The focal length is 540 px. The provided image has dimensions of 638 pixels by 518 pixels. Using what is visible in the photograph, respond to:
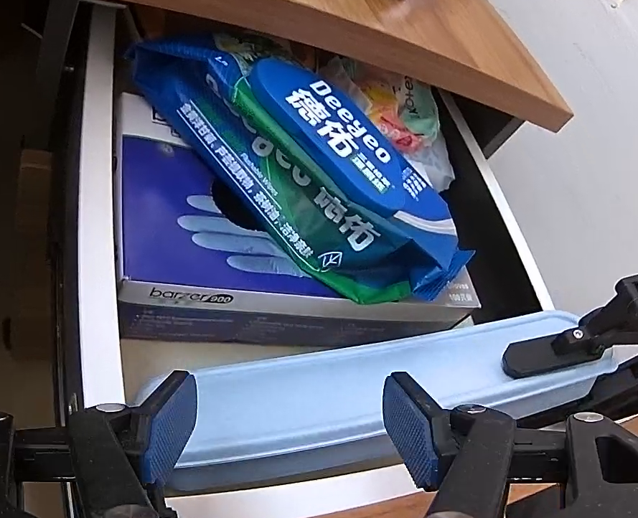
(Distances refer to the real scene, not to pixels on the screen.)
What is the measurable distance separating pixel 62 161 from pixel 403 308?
0.683ft

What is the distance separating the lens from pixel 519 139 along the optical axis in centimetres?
72.2

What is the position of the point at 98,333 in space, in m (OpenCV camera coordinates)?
(-0.084, 0.029, 0.195)

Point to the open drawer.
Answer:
(95, 213)

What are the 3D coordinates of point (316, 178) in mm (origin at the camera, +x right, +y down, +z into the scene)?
(-1, -38, 254)

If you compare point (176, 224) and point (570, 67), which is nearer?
point (176, 224)

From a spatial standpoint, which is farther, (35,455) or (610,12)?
(610,12)

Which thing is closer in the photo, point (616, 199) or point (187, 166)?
point (187, 166)

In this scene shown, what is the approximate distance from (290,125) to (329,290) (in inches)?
3.38

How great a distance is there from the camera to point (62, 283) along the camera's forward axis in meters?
0.23

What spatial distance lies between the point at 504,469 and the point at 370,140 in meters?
0.25

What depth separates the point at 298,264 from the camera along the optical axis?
0.898 feet

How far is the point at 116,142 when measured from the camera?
0.861ft

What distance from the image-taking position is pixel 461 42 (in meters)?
0.35

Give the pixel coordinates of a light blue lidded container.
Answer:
(349, 392)

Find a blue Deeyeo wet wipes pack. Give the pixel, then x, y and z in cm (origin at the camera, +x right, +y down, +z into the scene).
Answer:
(313, 163), at (-0.2, -4.5, 25.4)

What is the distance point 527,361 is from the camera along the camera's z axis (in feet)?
0.80

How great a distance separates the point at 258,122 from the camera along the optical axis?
256 mm

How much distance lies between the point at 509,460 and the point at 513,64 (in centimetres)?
37.4

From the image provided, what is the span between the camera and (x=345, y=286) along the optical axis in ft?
0.91
